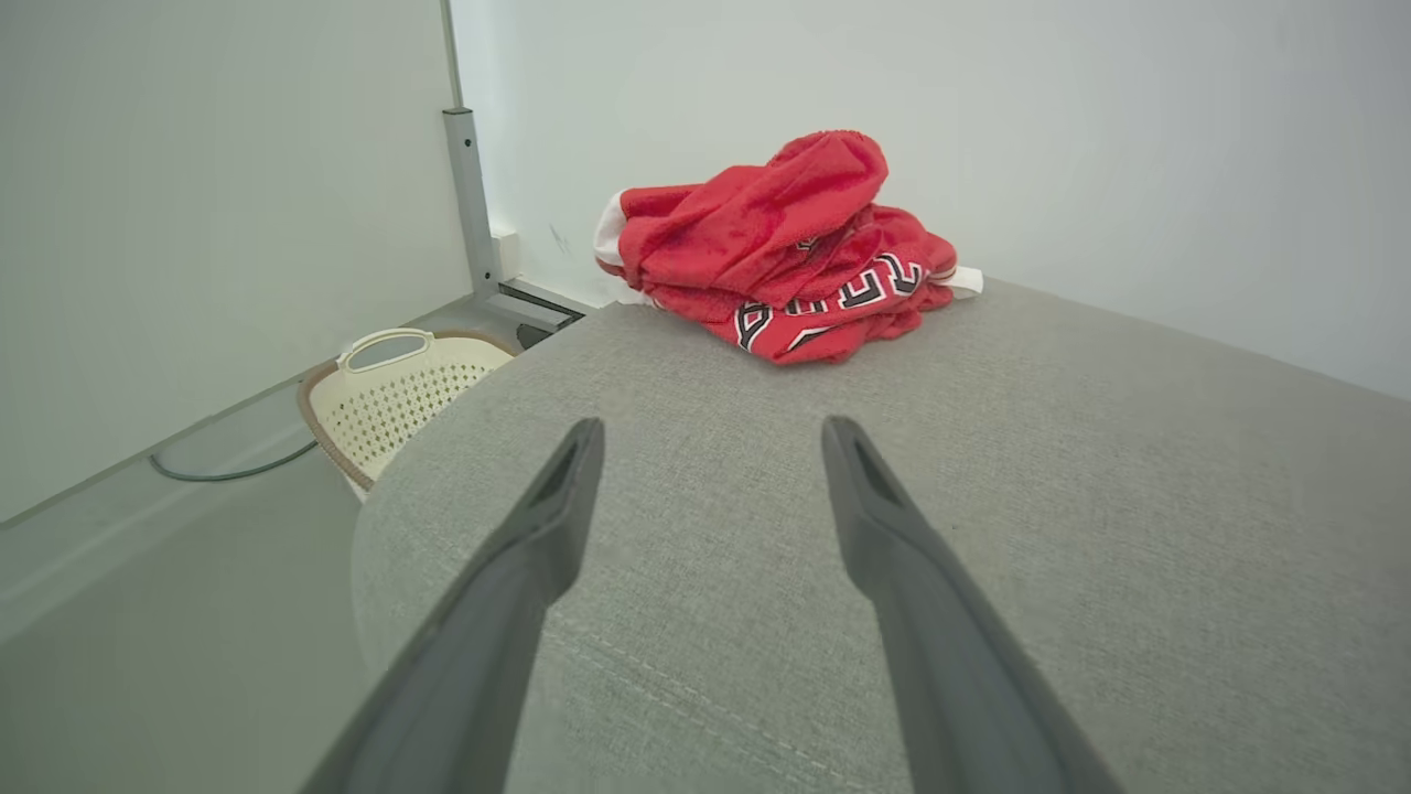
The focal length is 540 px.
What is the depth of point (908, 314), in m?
0.375
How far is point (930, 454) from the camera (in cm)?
27.2
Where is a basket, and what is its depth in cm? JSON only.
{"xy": [398, 386], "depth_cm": 71.4}
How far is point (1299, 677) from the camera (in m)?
0.190
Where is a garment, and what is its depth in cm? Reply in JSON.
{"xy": [788, 247], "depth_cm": 32.7}
